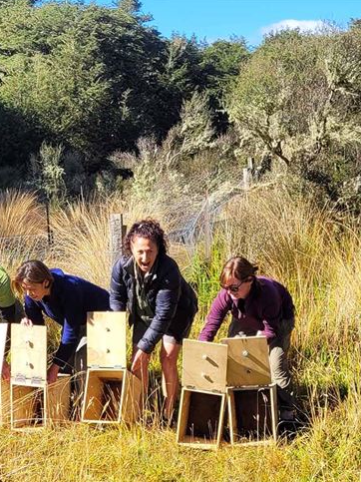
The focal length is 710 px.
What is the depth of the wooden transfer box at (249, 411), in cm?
390.3
